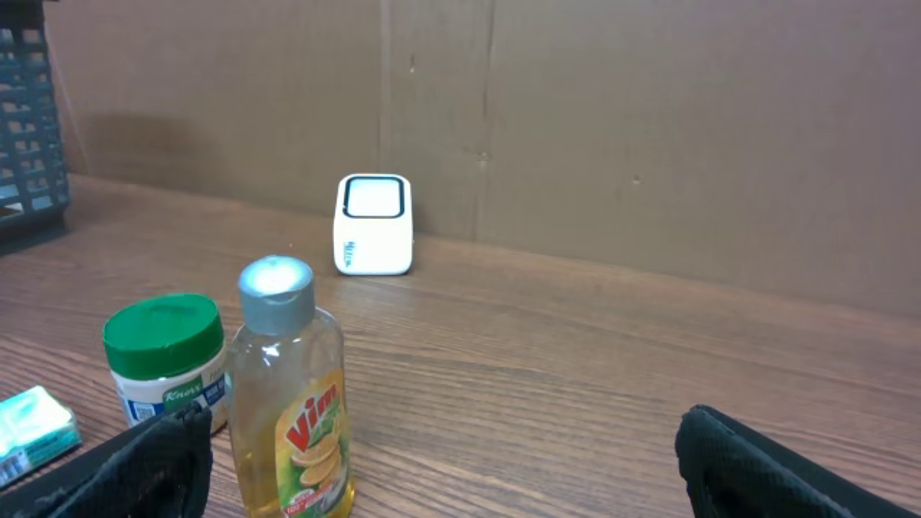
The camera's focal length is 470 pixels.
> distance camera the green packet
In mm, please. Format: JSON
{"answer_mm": 286}
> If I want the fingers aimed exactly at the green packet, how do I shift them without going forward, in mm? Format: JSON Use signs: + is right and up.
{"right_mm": -259, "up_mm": -147}
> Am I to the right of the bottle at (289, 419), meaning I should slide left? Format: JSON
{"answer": true}
